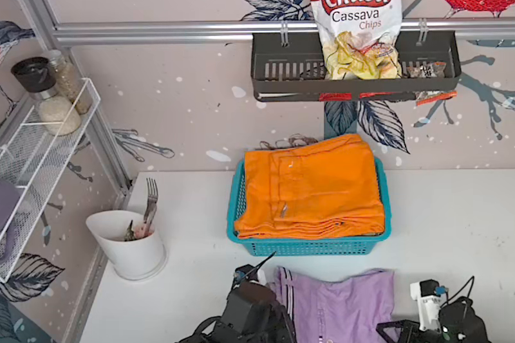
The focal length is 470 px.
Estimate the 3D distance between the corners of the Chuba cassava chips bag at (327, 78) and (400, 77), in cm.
13.9
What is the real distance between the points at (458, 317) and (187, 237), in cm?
66.2
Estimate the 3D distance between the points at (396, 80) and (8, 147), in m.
0.695
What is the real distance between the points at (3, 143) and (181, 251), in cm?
42.1
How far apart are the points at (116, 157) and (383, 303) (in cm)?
78.6
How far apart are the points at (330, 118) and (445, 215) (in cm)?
37.7
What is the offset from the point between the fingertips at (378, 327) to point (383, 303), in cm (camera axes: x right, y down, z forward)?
1.2, -4.3, 1.8
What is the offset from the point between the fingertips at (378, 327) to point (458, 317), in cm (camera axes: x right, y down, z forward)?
10.6, -5.6, -17.3
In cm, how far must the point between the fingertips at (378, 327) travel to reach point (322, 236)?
21.4
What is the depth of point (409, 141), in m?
1.218
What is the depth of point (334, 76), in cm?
88.2
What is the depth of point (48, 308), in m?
0.971
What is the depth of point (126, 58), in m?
1.025
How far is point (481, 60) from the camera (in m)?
1.059
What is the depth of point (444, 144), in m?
1.231
